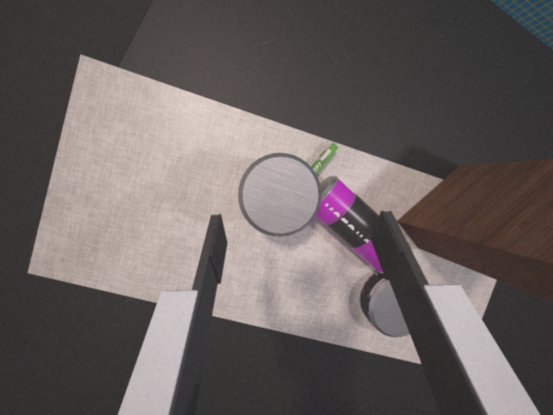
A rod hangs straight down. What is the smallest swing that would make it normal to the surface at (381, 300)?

0°.

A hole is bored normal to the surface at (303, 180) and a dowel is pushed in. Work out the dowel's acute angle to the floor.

90°.

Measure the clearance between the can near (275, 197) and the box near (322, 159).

0.9 centimetres.

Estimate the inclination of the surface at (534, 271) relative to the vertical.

0°.

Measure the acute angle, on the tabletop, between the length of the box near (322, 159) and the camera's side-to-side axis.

51°.

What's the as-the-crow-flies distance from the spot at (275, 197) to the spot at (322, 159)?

12.1 centimetres.

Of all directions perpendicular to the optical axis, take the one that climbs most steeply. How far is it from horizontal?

9°.

